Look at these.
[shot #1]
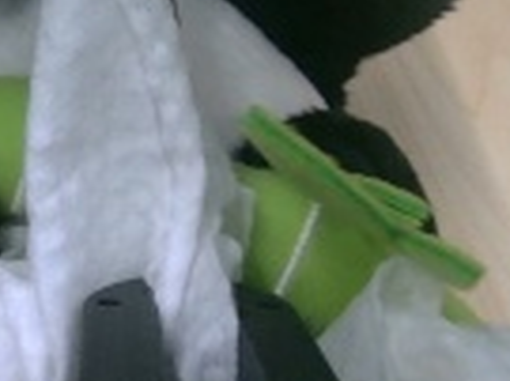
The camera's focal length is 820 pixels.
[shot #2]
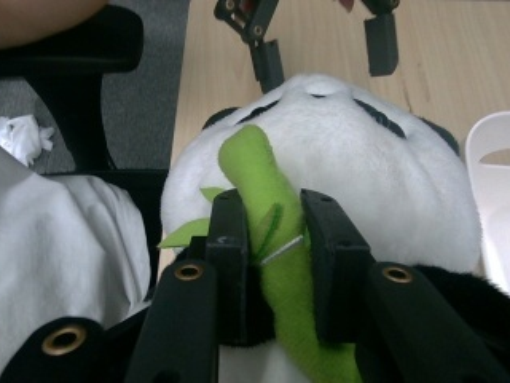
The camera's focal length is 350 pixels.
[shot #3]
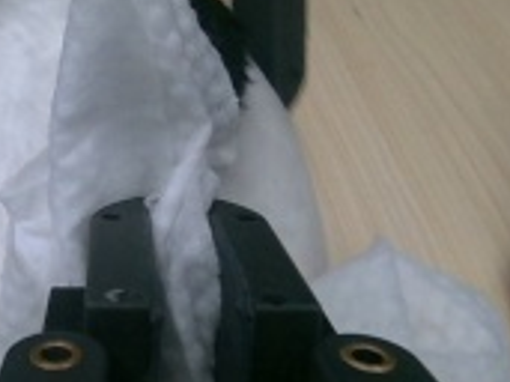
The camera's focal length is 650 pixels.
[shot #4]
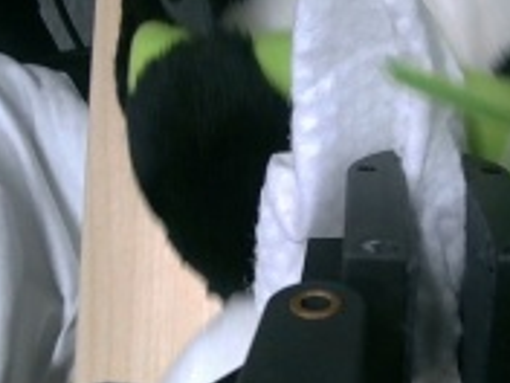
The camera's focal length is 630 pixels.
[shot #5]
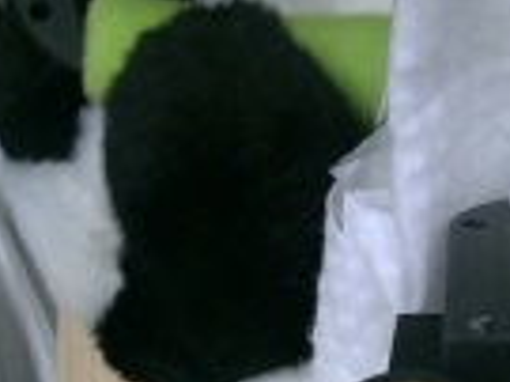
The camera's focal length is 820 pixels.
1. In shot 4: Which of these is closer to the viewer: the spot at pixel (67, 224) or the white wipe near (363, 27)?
The white wipe near (363, 27)
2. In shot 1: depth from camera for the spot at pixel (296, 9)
0.156 m
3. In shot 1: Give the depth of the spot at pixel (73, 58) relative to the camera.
0.081 m
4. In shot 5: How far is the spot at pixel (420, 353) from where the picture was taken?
0.076 m
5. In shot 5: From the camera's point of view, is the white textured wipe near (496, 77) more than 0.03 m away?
Yes
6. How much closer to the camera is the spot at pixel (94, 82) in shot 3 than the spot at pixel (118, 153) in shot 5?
0.035 m
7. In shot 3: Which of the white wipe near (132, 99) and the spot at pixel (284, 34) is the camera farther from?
The spot at pixel (284, 34)
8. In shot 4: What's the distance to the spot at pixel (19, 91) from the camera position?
0.384 m
